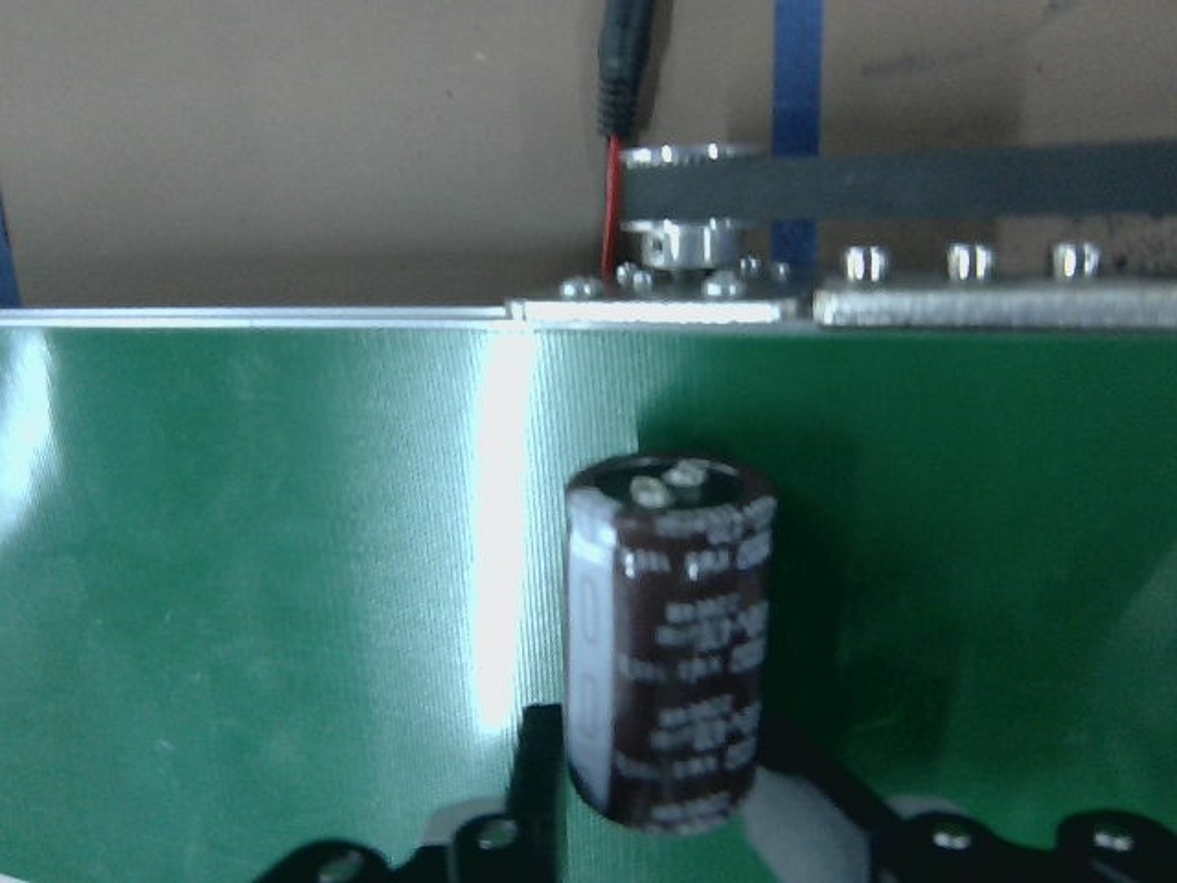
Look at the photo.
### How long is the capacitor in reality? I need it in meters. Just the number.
0.056

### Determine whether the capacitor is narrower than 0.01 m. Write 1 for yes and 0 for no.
0

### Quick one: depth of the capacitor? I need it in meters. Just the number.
0.116

